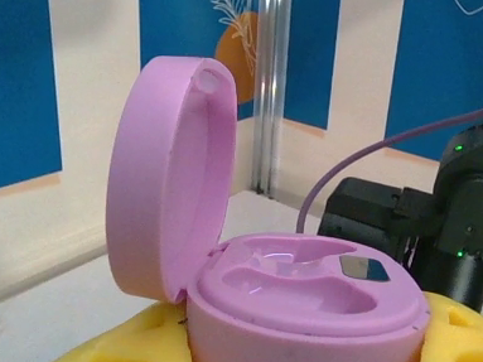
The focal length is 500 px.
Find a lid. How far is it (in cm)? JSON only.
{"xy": [151, 199], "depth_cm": 7.2}
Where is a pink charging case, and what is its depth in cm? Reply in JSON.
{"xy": [305, 323], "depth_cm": 6.8}
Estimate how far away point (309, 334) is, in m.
0.067
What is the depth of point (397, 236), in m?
0.346
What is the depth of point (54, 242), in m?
0.648
